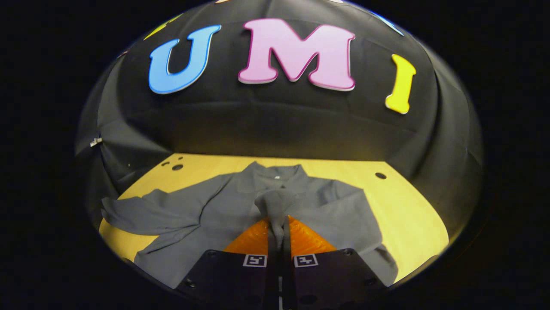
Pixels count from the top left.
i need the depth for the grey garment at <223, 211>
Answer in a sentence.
The grey garment at <223, 211> lies at roughly 294 mm from the camera.
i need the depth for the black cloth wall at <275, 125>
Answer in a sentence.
The black cloth wall at <275, 125> lies at roughly 457 mm from the camera.
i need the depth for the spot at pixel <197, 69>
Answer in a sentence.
The spot at pixel <197, 69> lies at roughly 298 mm from the camera.
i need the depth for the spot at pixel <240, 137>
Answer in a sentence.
The spot at pixel <240, 137> lies at roughly 498 mm from the camera.
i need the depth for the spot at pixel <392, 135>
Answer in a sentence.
The spot at pixel <392, 135> lies at roughly 445 mm from the camera.
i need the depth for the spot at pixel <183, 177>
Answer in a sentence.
The spot at pixel <183, 177> lies at roughly 407 mm from the camera.
